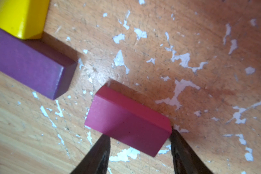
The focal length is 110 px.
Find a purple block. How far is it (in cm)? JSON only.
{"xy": [26, 63], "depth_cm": 7.4}
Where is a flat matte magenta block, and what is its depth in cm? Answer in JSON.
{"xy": [127, 119], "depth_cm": 7.9}
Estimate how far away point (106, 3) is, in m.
0.075
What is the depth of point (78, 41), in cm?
8.3
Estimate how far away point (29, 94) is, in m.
0.101
